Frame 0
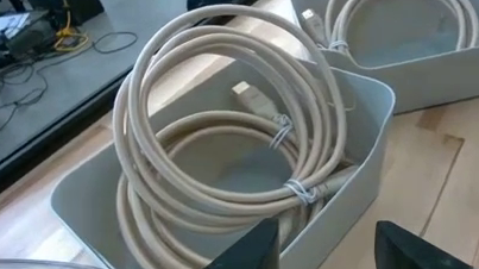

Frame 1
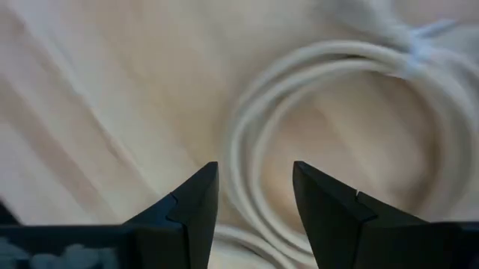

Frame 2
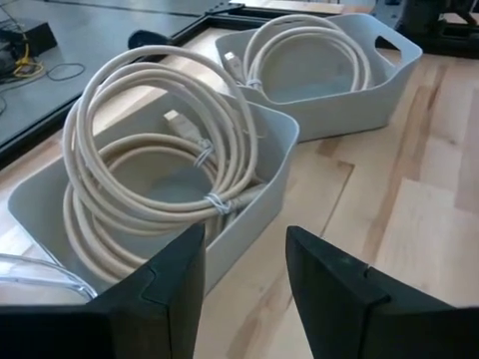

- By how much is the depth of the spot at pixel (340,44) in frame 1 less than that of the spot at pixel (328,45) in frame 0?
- 9.7 in
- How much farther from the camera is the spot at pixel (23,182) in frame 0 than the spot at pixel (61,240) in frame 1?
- 14.3 in
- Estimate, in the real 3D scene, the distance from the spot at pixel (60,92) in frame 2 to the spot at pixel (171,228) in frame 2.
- 121.1 in
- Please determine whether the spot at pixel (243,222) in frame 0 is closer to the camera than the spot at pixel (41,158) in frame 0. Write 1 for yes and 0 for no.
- 1
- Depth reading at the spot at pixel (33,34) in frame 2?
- 129.5 in
